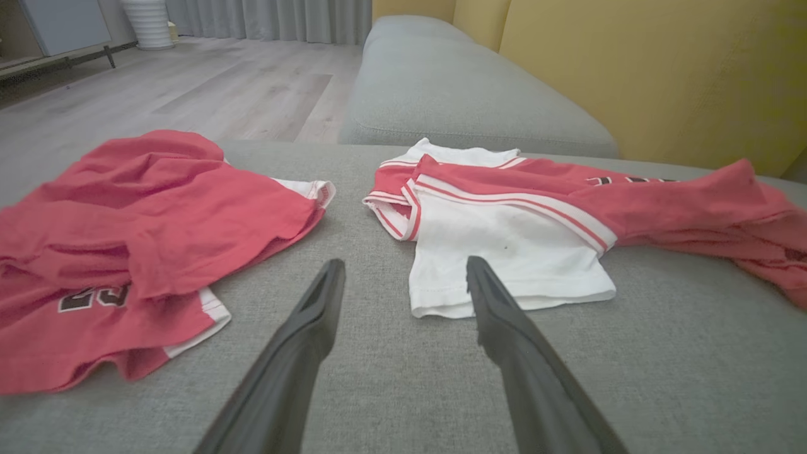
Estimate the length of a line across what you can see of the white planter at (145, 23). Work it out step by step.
Actual span ~ 28.0 cm
Endpoints: (132, 26), (167, 19)
Apparent span = sqrt((167 - 132)**2 + (26 - 19)**2) = 36 px
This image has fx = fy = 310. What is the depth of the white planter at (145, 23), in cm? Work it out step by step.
Distance from the camera = focal length * actual span / apparent span = 310 * 28.0 / 36 = 241.1 cm
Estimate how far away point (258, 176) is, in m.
0.26
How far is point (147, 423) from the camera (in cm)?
13.7
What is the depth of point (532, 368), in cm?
6.6
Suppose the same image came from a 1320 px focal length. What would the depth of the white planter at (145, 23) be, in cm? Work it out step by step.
Distance from the camera = focal length * actual span / apparent span = 1320 * 28.0 / 36 = 1026.7 cm
